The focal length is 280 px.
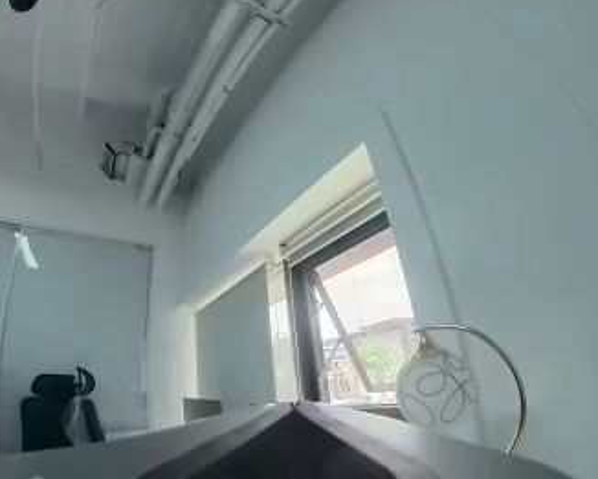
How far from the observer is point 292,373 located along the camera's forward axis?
1.206 metres

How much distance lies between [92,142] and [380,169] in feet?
9.211

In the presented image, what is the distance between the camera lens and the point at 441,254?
0.606 meters

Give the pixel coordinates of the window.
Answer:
(356,338)

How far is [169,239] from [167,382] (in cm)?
126.5

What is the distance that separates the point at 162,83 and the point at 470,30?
2.522 metres

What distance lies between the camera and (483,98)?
58.4cm

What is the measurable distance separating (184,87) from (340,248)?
137.2 cm

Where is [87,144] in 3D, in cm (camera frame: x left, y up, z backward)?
(203.0, 95.4, -226.4)

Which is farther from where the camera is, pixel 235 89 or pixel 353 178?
pixel 235 89

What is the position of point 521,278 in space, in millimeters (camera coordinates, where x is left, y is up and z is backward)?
(-445, -69, -457)

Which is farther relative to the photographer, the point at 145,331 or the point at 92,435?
the point at 145,331

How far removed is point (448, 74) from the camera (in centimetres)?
67.2

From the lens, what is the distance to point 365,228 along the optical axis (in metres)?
1.120

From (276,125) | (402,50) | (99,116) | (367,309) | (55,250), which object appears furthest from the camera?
(99,116)

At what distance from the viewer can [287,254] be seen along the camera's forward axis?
1.369 metres

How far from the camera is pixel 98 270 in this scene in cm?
200.0

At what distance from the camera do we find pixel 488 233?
0.531 metres
